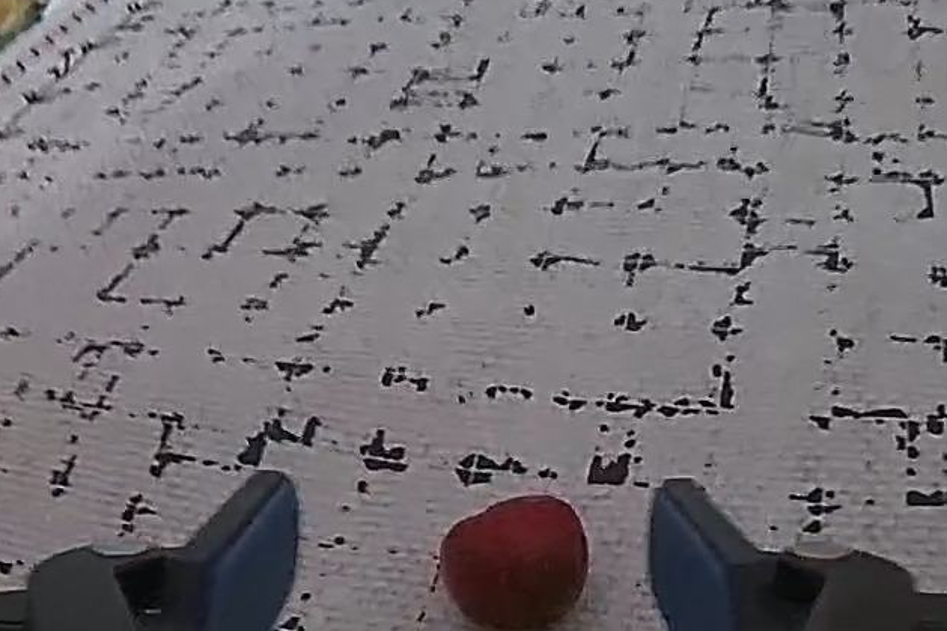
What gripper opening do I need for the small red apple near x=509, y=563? 2.3cm
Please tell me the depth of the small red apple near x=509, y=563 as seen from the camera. 17.0cm
